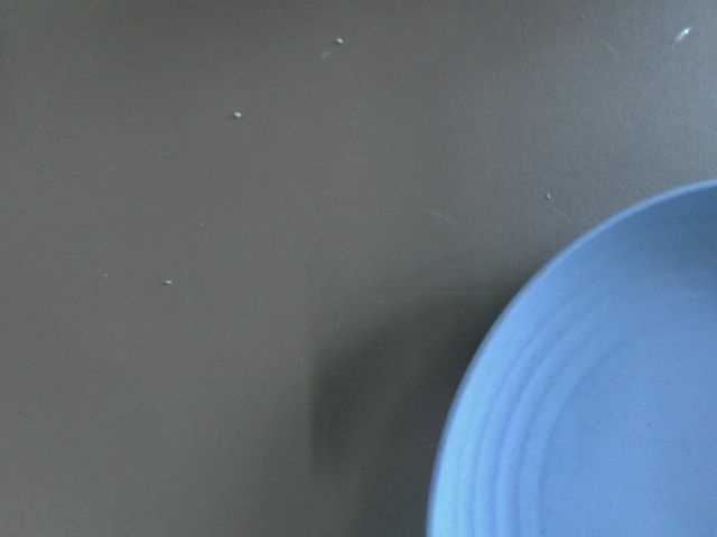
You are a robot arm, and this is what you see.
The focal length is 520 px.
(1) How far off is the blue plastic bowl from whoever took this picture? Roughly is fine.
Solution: About 19 centimetres.
